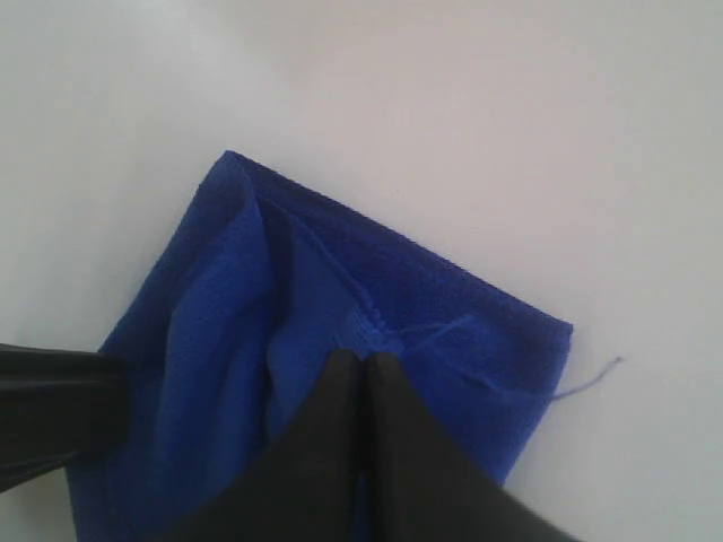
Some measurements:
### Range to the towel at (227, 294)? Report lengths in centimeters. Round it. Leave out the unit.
21

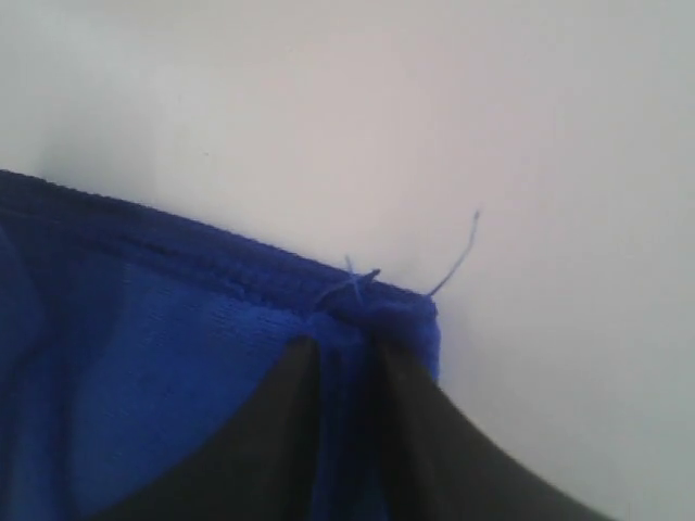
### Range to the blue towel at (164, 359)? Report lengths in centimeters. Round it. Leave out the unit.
14

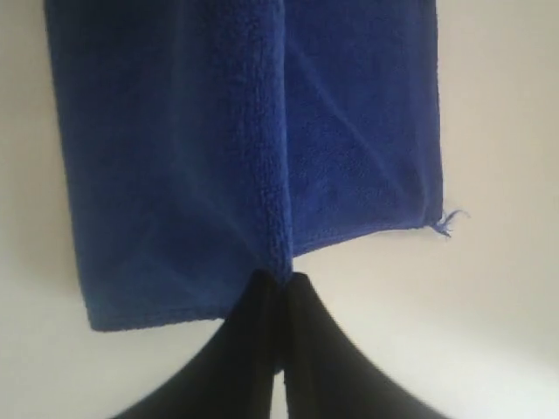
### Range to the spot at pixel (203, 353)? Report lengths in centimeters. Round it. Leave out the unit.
8

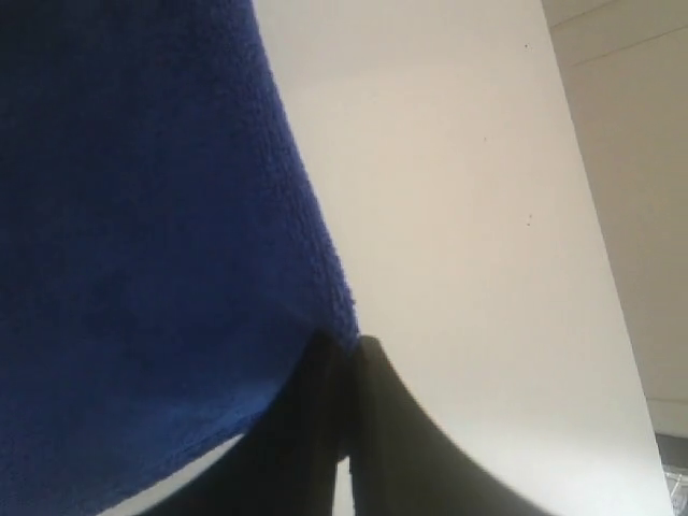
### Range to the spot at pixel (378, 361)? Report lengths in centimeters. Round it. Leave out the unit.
10

